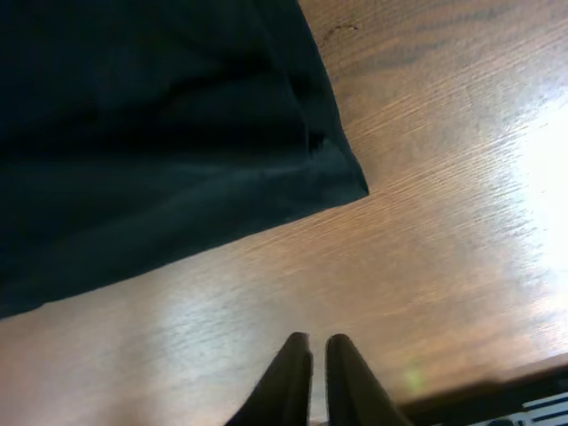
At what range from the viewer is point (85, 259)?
332mm

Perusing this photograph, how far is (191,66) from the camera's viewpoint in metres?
0.243

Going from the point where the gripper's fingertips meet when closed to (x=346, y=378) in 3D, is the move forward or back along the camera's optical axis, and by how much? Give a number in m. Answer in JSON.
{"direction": "back", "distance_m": 0.025}

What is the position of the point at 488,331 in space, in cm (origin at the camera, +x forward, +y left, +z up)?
(32.0, -17.9, -10.4)

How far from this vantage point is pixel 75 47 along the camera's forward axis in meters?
0.248

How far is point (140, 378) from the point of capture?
0.409 m

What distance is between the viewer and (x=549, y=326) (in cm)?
30.8

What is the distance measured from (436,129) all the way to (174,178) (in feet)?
0.586

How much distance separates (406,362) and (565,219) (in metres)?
0.187

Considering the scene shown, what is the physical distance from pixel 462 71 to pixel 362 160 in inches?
3.20

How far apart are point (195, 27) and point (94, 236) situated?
183 mm

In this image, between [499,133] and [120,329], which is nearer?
[499,133]

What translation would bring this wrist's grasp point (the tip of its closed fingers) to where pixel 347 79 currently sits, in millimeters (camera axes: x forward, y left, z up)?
(139, -31, 117)

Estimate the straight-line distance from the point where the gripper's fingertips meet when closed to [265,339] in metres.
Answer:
0.277

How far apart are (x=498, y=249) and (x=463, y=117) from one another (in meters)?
0.110

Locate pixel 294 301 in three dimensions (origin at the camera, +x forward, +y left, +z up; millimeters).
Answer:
(330, -9, -75)

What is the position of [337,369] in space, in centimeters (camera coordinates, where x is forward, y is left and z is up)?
(7.5, -1.1, -3.1)

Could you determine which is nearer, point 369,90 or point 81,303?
point 369,90

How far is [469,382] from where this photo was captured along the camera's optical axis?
35.5cm

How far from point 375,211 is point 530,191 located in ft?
0.354

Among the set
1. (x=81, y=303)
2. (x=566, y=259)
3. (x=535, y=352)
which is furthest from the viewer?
(x=81, y=303)

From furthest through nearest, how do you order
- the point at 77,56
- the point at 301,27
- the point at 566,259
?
the point at 566,259 → the point at 77,56 → the point at 301,27

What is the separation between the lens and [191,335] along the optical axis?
0.368 m

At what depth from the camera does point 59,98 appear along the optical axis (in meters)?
0.266

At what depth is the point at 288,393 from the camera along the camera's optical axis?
67mm

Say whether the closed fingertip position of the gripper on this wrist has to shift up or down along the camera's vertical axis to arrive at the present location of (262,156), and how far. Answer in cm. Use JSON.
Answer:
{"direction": "up", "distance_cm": 7.1}

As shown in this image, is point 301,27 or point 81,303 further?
point 81,303
